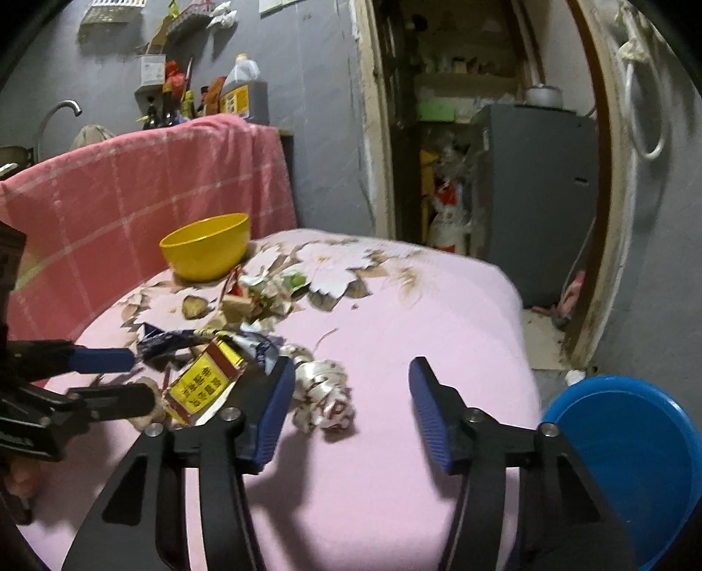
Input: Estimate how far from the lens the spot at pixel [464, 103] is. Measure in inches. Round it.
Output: 54
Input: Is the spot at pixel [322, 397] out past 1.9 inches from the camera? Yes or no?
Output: Yes.
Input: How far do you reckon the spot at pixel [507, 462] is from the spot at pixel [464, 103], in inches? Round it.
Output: 80
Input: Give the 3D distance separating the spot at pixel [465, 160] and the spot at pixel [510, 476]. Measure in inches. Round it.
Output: 61
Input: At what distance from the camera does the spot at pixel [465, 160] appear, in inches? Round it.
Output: 50
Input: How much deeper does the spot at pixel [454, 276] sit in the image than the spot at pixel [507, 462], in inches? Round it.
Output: 7
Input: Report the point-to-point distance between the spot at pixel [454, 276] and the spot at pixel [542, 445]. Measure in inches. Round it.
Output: 8
